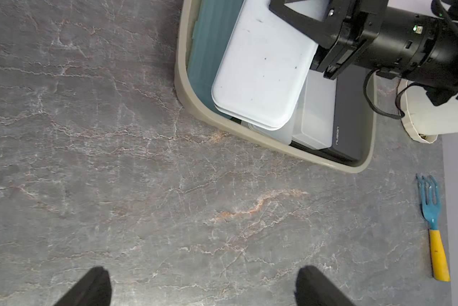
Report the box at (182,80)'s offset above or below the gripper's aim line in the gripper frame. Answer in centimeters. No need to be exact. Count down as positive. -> -3
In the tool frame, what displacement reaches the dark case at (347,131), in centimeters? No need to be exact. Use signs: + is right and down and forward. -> (23, 7, 28)
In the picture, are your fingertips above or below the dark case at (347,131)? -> below
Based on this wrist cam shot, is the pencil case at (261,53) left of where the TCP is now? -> no
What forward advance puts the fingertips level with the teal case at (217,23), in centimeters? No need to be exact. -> 30
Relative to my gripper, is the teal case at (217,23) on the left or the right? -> right
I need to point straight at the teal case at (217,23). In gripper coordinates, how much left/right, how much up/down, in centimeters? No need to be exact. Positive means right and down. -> (3, -7)
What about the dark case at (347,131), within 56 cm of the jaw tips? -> yes
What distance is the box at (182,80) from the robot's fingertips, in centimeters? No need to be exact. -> 19
